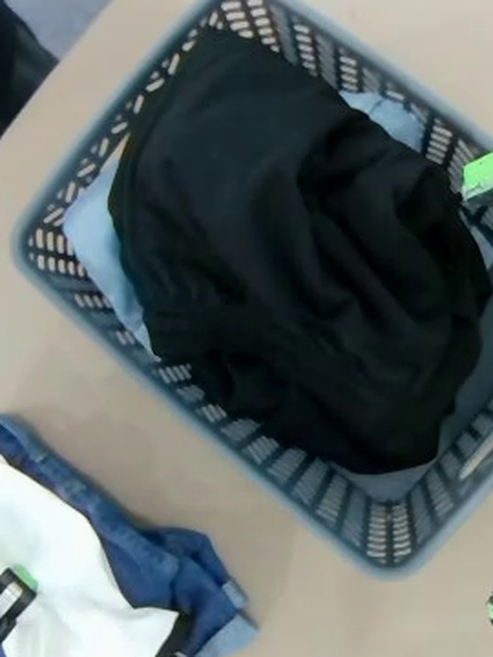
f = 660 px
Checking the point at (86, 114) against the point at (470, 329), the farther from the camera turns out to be the point at (86, 114).
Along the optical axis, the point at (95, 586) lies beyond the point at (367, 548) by 84 mm.
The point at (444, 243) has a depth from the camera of 338 mm.
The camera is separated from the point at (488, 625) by 435 mm.
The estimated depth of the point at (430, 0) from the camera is 458 mm.
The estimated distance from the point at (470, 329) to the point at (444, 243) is 51 mm.
